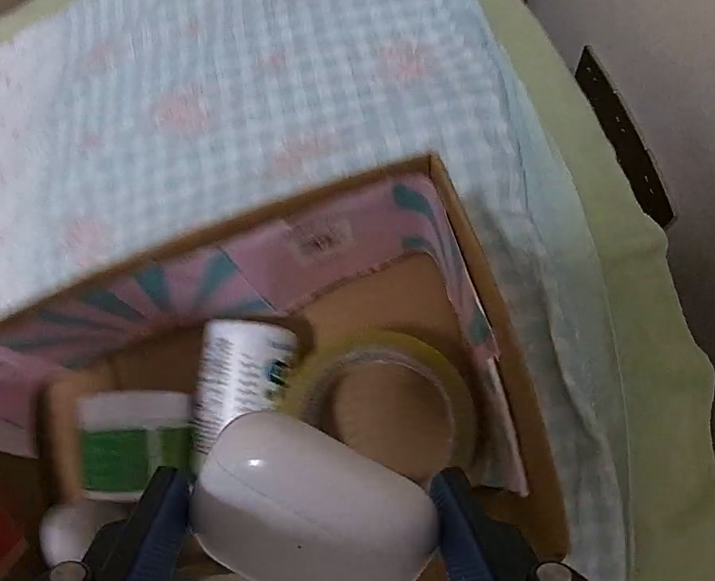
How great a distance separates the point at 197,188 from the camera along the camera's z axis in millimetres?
320

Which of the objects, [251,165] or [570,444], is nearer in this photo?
[570,444]

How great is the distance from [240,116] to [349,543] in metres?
0.311

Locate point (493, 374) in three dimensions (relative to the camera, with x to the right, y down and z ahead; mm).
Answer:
(53, 32, 184)

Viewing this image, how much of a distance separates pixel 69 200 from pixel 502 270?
324 mm

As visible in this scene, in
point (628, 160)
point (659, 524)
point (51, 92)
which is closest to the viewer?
point (659, 524)

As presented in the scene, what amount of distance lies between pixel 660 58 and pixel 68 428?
2.027ft

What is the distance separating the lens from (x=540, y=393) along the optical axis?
0.839ft

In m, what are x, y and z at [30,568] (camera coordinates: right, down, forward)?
(-0.199, 0.167, 0.214)

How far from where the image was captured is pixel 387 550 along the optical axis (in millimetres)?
91

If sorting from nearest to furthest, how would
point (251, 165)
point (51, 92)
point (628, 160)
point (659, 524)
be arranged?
point (659, 524), point (251, 165), point (51, 92), point (628, 160)

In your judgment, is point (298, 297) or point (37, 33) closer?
point (298, 297)

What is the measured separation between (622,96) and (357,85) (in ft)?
1.193

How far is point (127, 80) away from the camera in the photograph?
0.366m

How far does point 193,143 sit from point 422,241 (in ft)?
0.611

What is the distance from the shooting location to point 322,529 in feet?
0.302

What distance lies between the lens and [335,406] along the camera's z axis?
0.863 feet

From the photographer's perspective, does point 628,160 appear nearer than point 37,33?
No

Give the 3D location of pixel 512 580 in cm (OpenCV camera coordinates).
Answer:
(2.8, 4.8, 7.0)

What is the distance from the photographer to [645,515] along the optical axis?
0.233 meters

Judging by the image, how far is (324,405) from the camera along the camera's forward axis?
260 millimetres

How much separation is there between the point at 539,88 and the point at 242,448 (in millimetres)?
329

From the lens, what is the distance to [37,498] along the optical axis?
253mm
